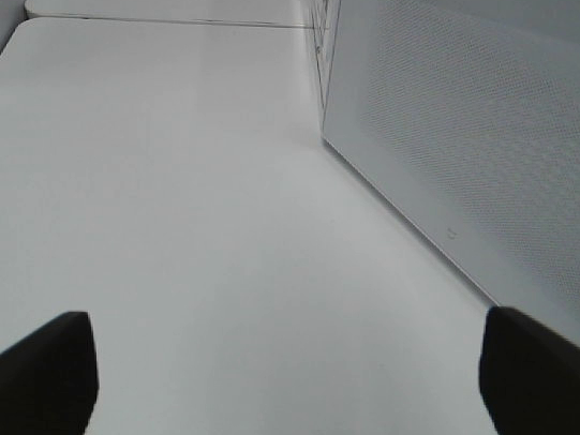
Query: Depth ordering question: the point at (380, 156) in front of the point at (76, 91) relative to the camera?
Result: Yep.
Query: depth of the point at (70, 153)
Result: ~0.519m.
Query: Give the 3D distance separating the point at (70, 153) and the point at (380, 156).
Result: ~0.299m.
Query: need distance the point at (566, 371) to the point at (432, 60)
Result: ~0.324m.
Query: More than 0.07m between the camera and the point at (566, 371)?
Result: Yep.
